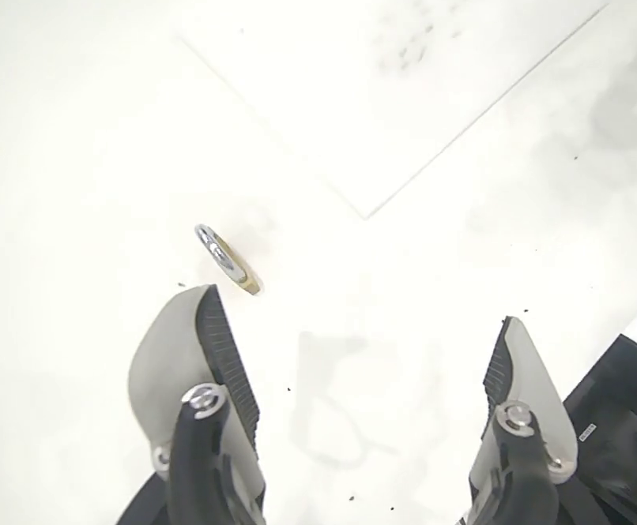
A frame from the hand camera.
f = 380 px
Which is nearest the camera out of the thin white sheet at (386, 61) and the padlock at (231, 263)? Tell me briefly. The padlock is in front.
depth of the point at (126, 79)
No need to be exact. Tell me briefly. 30 cm.
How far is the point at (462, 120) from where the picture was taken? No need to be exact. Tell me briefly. It's about 29 cm away.
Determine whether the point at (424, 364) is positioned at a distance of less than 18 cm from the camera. No.
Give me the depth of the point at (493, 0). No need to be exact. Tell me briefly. 31 cm from the camera.
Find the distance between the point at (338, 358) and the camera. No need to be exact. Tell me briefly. About 26 cm.
